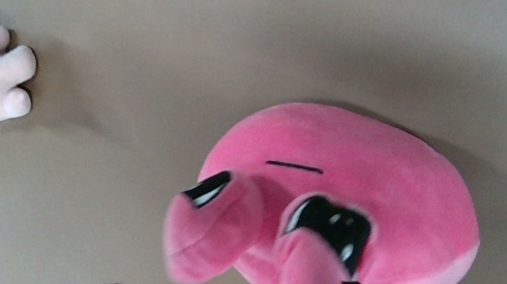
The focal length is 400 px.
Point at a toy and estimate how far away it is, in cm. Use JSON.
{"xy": [379, 196], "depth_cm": 18.5}
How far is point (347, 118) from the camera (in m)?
0.259
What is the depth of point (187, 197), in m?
0.180
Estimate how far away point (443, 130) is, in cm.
30.0
